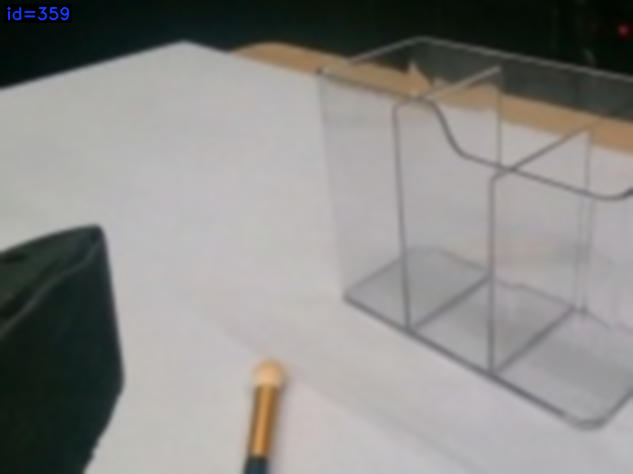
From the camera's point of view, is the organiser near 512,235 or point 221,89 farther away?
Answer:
Point 221,89.
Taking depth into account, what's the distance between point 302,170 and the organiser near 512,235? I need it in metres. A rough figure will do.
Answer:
Roughly 0.23 m in a straight line.
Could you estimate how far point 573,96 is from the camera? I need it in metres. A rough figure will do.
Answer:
Maybe 0.25 m.
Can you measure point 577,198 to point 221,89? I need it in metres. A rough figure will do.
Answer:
About 0.44 m, straight-line.
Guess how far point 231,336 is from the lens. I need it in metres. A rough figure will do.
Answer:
0.31 m from the camera.
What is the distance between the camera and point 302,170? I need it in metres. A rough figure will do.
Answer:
It's about 0.45 m away.
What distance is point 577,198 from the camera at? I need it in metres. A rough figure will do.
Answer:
0.20 m, roughly.
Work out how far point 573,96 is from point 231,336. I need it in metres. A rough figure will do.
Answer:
~0.16 m
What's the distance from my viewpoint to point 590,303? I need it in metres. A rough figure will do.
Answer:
Roughly 0.21 m.
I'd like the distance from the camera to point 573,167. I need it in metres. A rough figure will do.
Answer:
About 0.26 m.
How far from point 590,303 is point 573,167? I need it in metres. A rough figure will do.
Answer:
I'd say 0.06 m.
